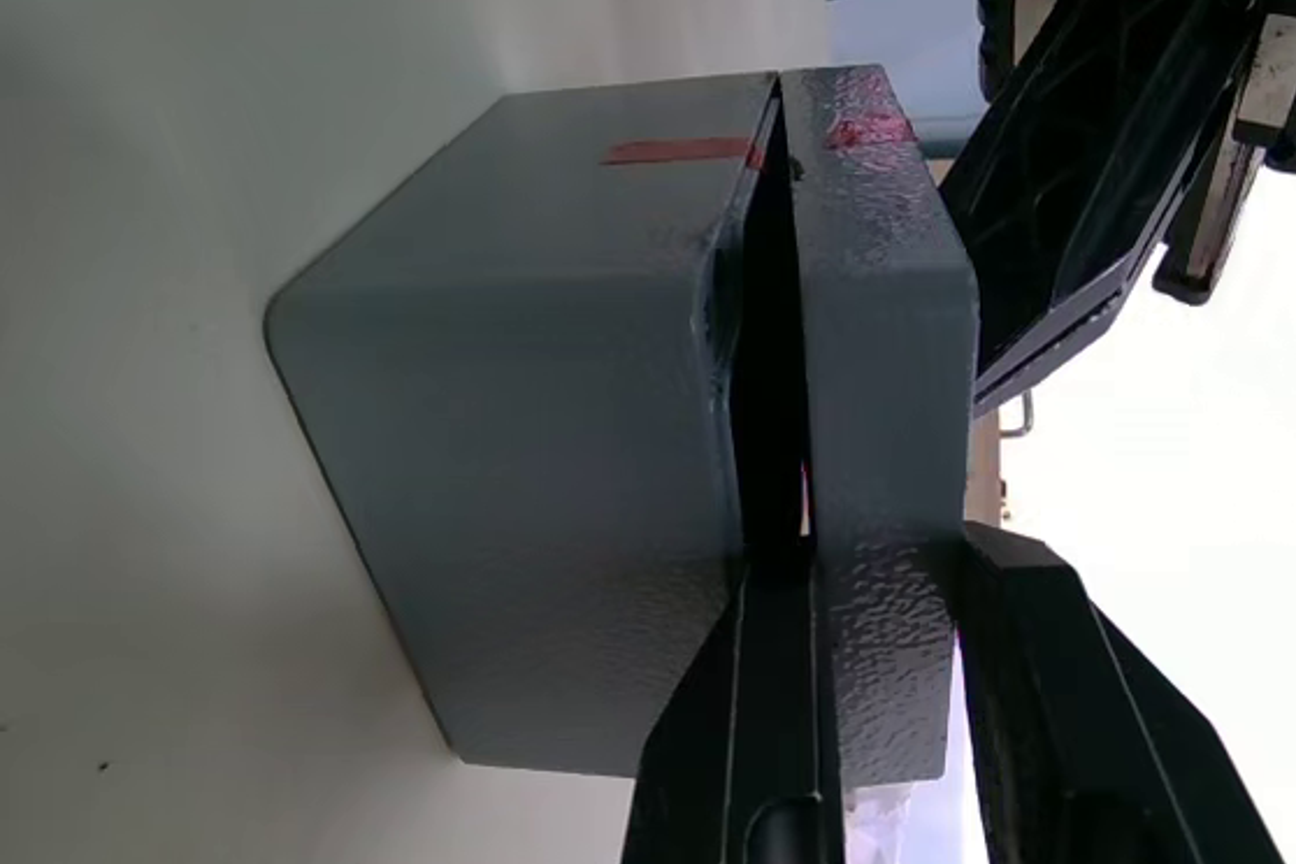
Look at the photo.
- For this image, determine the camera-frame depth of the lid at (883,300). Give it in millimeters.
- 79 millimeters.
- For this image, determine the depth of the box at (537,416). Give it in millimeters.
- 84 millimeters.
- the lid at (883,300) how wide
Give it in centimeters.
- 1.5 centimeters.
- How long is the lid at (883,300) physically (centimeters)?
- 10.3 centimeters.
